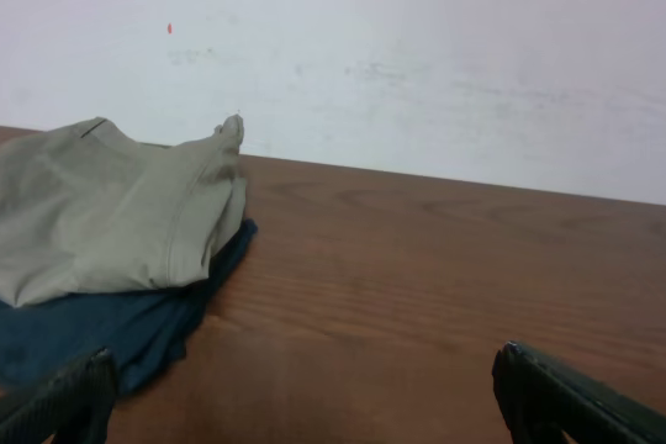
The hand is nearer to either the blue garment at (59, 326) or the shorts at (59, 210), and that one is the blue garment.
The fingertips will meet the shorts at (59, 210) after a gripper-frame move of 20.1 cm left, 6.0 cm down and 22.3 cm forward.
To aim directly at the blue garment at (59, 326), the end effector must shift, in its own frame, down.
